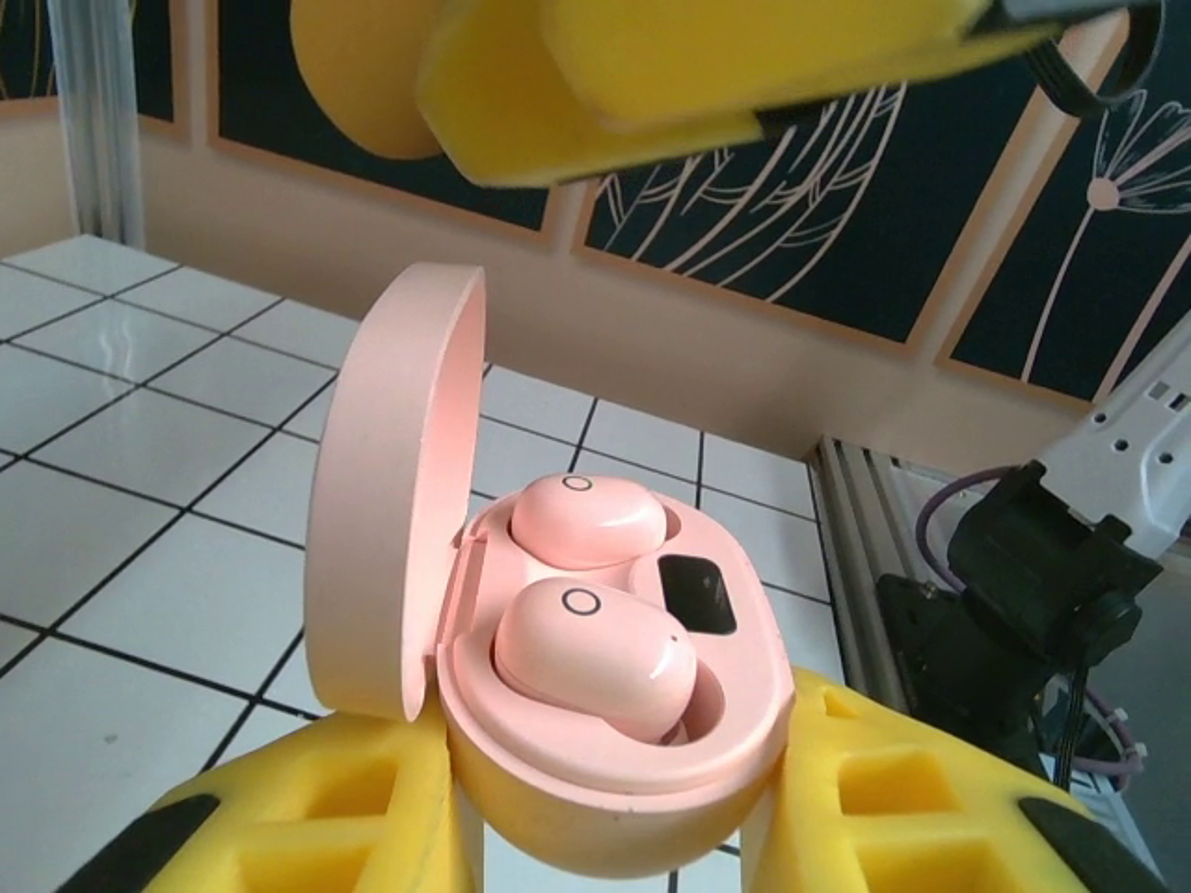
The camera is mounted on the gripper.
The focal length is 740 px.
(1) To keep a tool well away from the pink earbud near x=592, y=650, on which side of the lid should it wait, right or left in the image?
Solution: Left
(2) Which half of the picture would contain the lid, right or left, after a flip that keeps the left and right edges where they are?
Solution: Left
